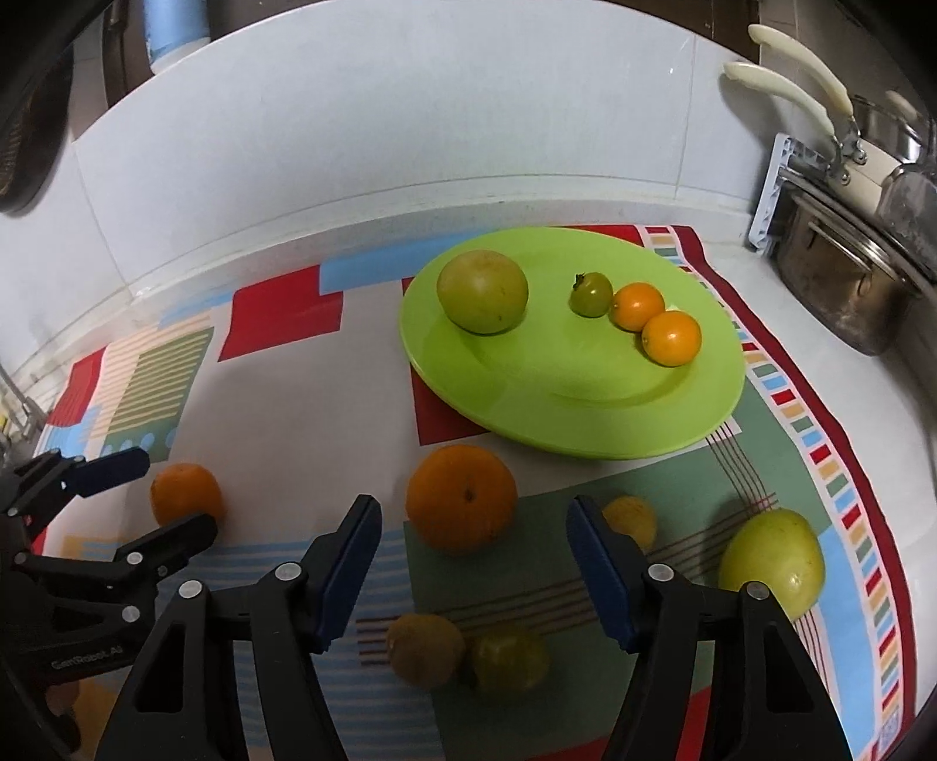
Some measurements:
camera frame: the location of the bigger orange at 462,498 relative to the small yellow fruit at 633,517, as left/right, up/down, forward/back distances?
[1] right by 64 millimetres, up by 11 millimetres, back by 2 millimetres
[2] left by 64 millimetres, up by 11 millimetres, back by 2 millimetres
2
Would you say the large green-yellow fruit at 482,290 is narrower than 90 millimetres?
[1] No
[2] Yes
2
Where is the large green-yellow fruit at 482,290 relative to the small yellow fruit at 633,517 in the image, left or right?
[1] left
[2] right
1
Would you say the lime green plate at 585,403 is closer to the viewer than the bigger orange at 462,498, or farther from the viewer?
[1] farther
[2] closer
1
